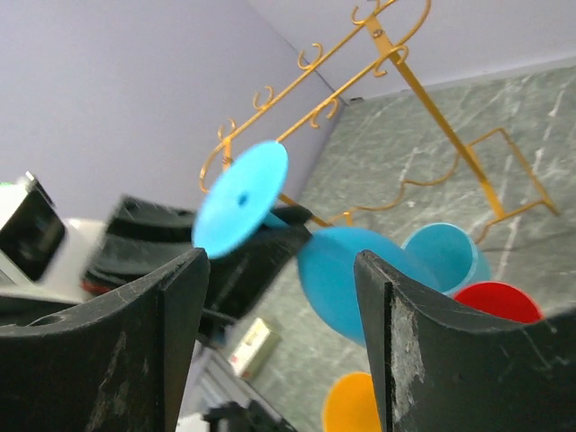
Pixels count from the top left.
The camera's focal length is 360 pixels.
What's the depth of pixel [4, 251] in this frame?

16.9 centimetres

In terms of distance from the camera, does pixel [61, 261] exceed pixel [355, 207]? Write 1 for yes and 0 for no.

0

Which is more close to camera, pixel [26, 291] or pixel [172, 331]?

Pixel [172, 331]

